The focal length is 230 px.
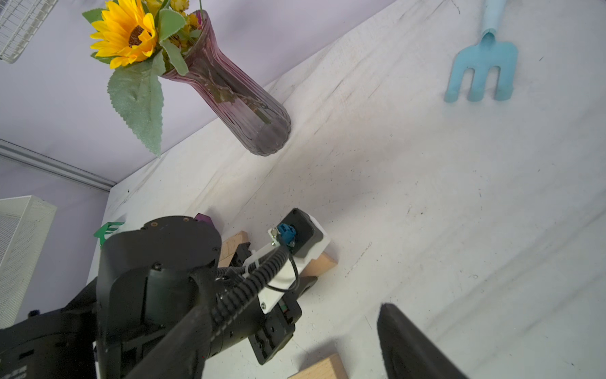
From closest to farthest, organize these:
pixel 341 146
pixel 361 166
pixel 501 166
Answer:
pixel 501 166, pixel 361 166, pixel 341 146

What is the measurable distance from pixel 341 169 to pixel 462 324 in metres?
0.23

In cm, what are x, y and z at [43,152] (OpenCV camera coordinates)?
(-76.5, -10.2, 63.1)

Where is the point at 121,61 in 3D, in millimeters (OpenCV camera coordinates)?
(-187, -123, 225)

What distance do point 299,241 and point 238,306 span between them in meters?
0.10

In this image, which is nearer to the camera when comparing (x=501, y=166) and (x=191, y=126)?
(x=501, y=166)

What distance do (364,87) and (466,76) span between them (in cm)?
14.3

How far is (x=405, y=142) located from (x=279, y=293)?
0.26m

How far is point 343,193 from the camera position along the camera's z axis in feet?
1.17

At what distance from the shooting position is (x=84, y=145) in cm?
63.6

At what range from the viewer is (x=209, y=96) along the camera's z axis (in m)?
0.33

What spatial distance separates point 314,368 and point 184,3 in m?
0.41

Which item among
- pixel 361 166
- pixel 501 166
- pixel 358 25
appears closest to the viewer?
pixel 501 166

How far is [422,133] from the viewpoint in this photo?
33.2 centimetres

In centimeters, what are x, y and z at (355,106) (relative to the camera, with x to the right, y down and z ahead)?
(9.0, -13.5, 40.3)

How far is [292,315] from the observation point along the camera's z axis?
240 millimetres

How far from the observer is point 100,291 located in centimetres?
14.7

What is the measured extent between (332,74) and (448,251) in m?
0.35

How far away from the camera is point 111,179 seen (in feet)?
2.50

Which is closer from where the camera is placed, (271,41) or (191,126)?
(271,41)

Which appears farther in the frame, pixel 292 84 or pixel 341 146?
pixel 292 84

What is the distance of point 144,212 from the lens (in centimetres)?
61.0

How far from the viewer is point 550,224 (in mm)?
240
